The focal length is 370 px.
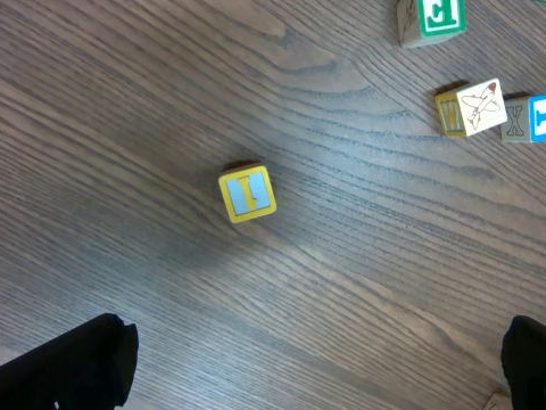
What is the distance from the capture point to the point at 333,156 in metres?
0.26

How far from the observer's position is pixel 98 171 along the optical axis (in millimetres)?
250

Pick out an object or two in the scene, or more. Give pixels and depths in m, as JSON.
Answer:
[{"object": "yellow cube", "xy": [247, 193], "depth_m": 0.227}]

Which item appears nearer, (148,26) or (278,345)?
(148,26)

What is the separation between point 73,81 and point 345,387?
293mm

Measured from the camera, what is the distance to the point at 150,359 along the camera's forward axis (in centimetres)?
27.7

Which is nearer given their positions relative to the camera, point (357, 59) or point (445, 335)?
point (357, 59)

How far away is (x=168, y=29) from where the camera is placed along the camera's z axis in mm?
236

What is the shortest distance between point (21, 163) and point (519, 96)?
0.34 meters

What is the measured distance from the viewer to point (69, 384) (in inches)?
3.05

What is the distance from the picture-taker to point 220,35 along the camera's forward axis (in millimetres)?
239

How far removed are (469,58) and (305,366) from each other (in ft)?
0.85

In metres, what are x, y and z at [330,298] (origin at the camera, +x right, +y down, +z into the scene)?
(0.044, 0.071, 0.277)

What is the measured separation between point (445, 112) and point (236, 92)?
14.2 cm

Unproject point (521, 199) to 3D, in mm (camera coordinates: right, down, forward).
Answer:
(195, -4, 271)

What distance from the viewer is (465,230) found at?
0.27 metres

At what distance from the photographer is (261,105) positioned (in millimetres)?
248
